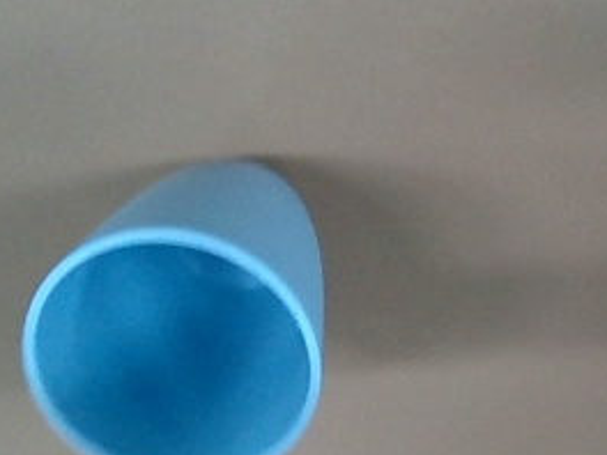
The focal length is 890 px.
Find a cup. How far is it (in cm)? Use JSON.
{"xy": [178, 355], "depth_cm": 30.0}
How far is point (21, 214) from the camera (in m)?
0.327
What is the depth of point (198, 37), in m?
0.300
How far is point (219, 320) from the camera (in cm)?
32.1
